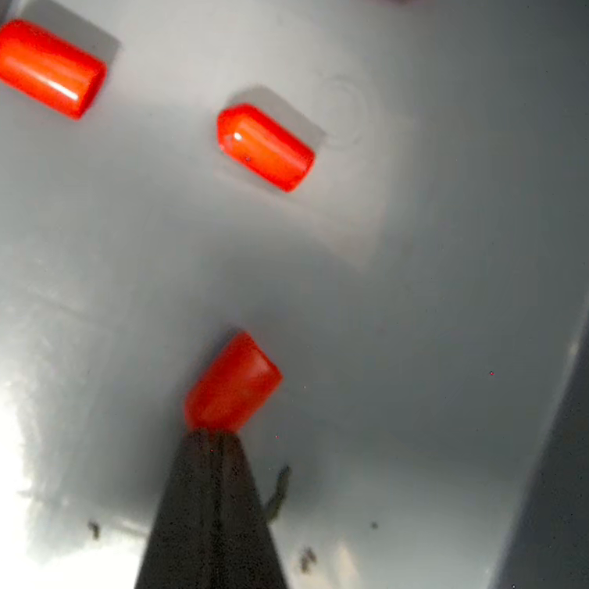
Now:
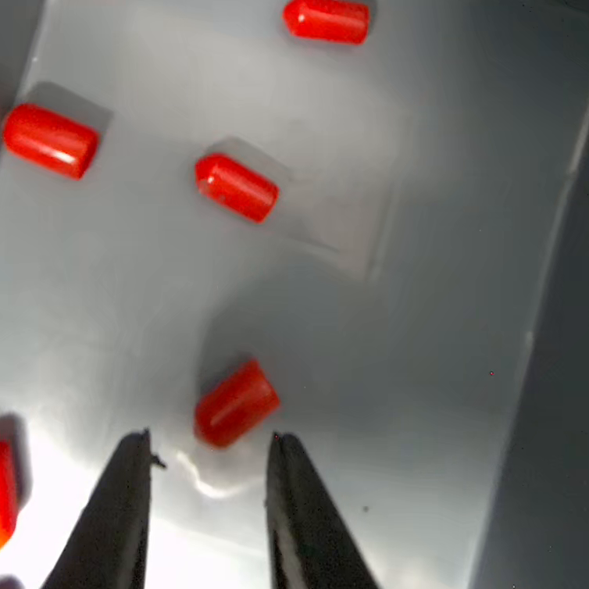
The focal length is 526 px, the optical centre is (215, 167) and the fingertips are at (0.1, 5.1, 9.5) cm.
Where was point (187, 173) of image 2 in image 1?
[206, 124]
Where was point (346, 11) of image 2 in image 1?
out of view
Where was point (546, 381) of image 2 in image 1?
out of view
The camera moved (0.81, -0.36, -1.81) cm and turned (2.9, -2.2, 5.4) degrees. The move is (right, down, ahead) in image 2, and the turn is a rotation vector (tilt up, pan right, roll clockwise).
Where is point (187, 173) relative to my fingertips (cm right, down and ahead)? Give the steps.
Same point in image 1: (206, 124)
Lens distortion: small
Without the rotation = (206, 124) rotated by (-2.9, 2.2, -5.4) degrees = (223, 151)
Parallax in x = 223 - 187 = 36 px
Pixels from centre = 223 - 215 = 8 px
Depth = (focal length × move right - pixels from centre × move ahead) / parallax = (526 × 0.81 - 8 × (-1.81)) / 36 = (426.06 - (-14.48)) / 36 = 440.54 / 36 = 12.2 cm
Right of the camera = (x - centre x) × depth / focal length = (187 - 215) × 12.2 / 526 = -0.6 cm
Down from the camera = (y - centre y) × depth / focal length = (173 - 167) × 12.2 / 526 = 0.1 cm
From the fingertips = (right, down, depth) - fingertips = (-0.6, 0.1, 12.2) - (0.1, 5.1, 9.5) = (-0.7, -5.0, 2.7) cm
Would the fingertips close on that exact spot? no
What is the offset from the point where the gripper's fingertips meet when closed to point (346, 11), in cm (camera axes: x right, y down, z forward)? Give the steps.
Same point in image 1: out of view, so can't triangulate
Depth ≈ 11.5 cm
Right of the camera ≈ 2.9 cm
Down from the camera ≈ -3.2 cm
From the fingertips = (right, down, depth) - fingertips = (2.9, -3.2, 11.5) - (0.1, 5.1, 9.5) = (2.8, -8.3, 2.0) cm
Would the fingertips close on that exact spot? no
